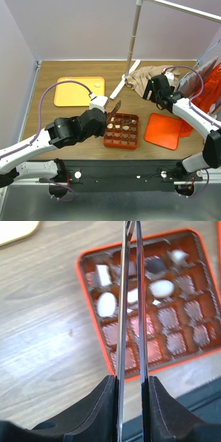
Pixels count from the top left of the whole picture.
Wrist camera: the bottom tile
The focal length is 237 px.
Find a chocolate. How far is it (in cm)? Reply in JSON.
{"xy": [105, 305], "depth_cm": 35.0}
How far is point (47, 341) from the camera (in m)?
0.358
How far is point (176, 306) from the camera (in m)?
0.376
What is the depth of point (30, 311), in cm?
35.4
